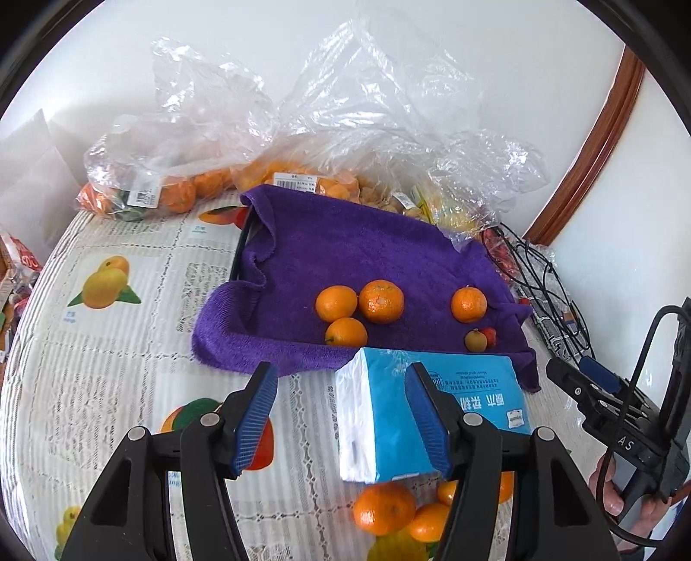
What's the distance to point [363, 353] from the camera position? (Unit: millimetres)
approximately 168 mm
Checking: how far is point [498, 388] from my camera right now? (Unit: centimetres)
approximately 17.6 cm
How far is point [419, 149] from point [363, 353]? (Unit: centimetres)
approximately 24.5 cm
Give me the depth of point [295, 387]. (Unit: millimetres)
approximately 195 mm
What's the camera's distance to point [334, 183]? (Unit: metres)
approximately 0.313 m
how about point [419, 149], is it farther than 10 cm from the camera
yes
